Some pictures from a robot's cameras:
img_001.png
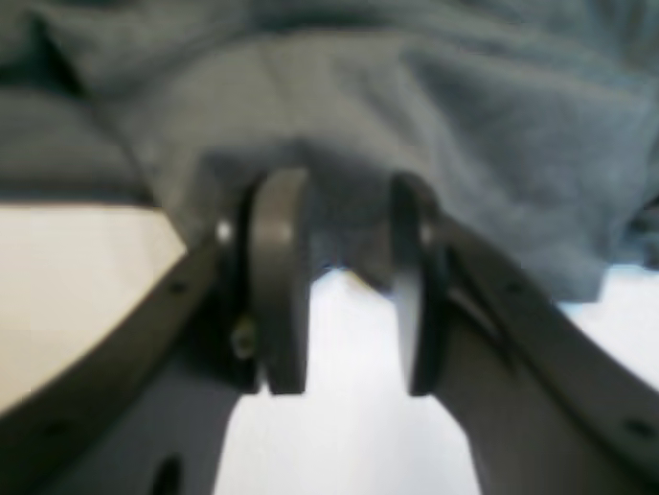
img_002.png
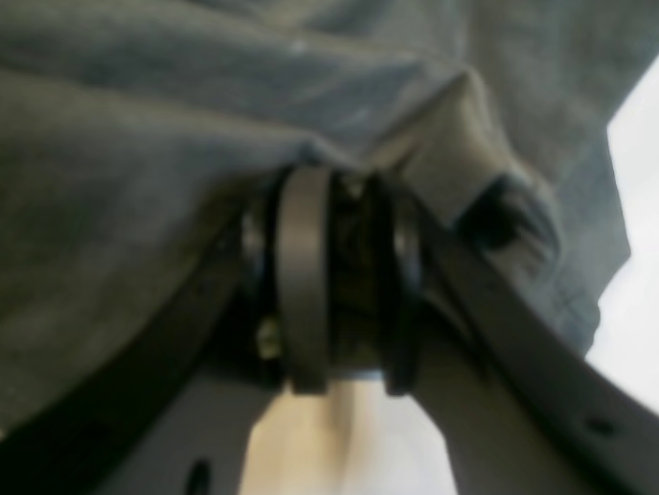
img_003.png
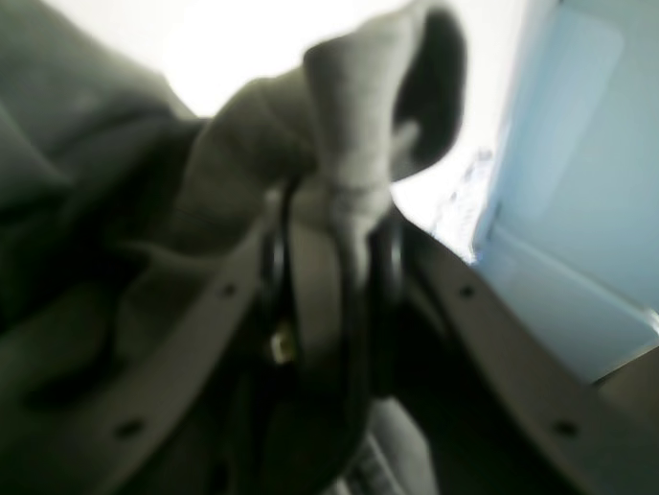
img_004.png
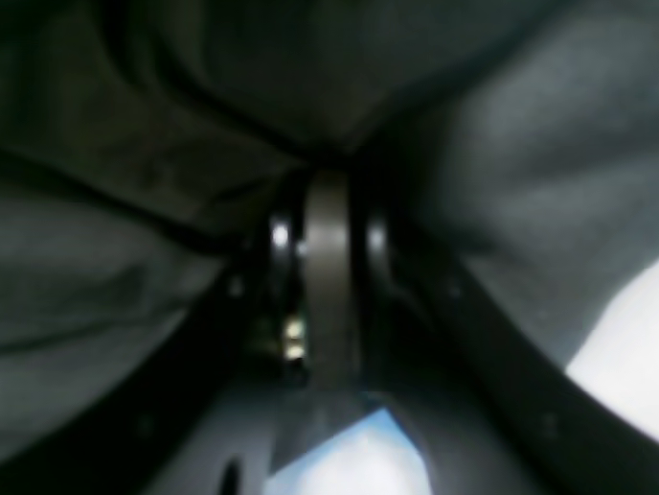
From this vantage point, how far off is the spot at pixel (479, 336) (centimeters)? The camera is 7.1 centimeters from the spot at pixel (479, 336).
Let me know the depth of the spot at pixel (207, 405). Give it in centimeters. Maybe 6.1 centimeters.
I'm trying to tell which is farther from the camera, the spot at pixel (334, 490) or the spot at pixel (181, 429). The spot at pixel (334, 490) is further.
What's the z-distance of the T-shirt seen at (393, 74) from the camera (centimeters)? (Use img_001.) Somewhere near 16.8 centimeters.
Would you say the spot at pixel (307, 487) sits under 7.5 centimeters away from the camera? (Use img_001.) no
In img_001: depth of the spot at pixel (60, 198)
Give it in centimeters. Approximately 15.4 centimeters.
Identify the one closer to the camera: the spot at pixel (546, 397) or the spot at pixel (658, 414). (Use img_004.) The nearer one is the spot at pixel (546, 397).
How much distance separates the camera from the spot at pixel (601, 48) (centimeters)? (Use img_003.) The camera is 67.2 centimeters from the spot at pixel (601, 48).
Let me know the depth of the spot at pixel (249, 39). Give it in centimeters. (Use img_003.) Approximately 22.6 centimeters.
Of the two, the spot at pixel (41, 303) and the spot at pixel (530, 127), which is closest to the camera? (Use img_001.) The spot at pixel (41, 303) is nearer the lens.
